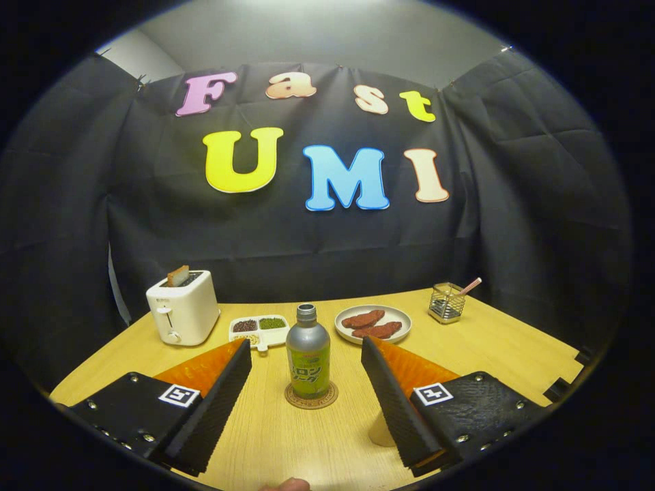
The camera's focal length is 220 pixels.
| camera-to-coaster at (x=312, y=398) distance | 28 cm |
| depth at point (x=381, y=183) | 89 cm |
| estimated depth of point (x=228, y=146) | 73 cm |
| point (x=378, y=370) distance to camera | 10 cm |
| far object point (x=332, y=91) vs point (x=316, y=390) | point (x=332, y=91) |
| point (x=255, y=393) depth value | 29 cm |
